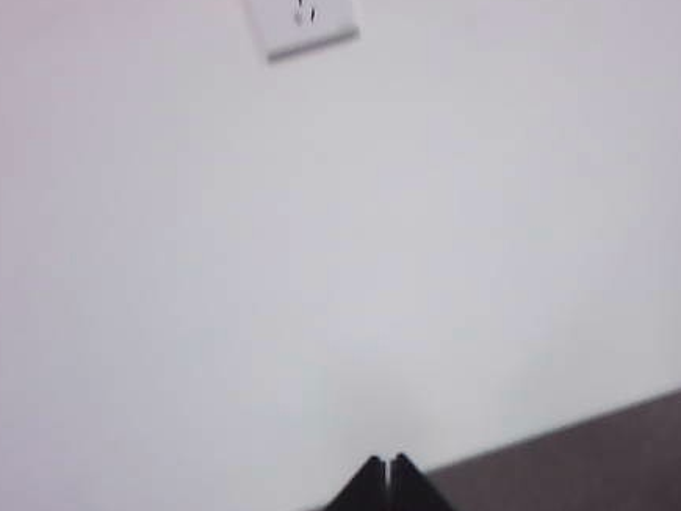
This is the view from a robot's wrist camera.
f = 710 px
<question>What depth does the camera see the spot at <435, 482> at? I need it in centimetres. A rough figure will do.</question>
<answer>77</answer>
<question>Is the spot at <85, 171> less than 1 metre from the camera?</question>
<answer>yes</answer>
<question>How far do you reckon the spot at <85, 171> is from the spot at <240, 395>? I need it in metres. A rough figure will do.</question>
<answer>0.26</answer>
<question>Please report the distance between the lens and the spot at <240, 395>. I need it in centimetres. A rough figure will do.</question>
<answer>74</answer>
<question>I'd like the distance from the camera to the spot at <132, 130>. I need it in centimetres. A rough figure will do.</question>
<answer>67</answer>
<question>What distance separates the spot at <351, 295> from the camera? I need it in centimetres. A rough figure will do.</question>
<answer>73</answer>
